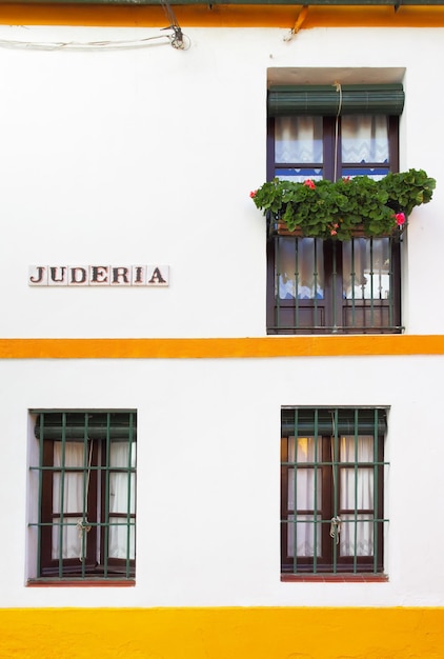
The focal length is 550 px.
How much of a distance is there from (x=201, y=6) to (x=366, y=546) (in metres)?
5.34

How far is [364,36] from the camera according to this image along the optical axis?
17.1 ft

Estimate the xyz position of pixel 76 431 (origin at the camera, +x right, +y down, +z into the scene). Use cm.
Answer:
(-137, 96, 518)

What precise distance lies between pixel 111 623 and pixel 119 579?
37cm

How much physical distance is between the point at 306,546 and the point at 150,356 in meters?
2.37

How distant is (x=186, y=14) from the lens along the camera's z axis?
203 inches

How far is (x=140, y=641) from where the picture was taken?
491cm

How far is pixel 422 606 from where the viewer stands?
4.93m

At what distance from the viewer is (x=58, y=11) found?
517 cm

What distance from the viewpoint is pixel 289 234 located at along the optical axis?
5.21 m

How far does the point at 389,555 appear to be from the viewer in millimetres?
5020

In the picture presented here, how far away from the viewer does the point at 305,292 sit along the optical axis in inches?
215

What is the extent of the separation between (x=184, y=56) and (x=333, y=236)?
2200mm

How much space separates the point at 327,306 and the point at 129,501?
2.66 m

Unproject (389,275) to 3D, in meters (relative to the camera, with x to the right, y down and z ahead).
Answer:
(1.66, -0.54, 5.44)

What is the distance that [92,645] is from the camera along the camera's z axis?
4902 millimetres

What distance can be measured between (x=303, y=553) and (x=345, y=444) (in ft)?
3.64

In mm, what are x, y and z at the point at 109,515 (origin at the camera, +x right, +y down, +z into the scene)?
(-1084, 1796, 5316)
